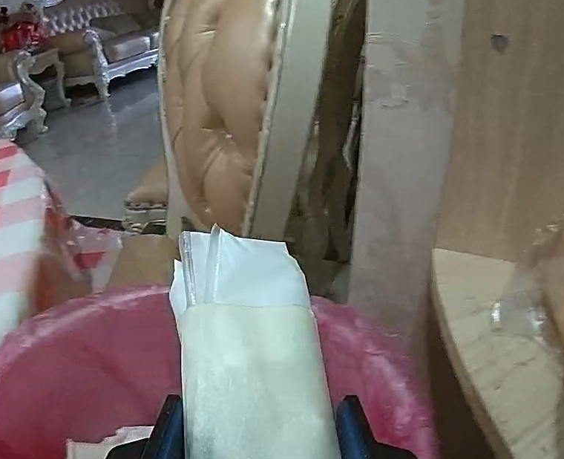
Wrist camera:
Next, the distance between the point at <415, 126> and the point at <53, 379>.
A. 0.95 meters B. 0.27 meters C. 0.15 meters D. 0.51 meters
B. 0.27 meters
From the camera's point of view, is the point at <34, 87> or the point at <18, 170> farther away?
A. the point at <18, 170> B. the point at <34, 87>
B. the point at <34, 87>
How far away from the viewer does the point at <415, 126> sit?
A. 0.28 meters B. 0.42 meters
A. 0.28 meters
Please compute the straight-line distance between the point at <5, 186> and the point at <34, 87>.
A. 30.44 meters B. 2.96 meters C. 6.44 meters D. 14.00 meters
B. 2.96 meters
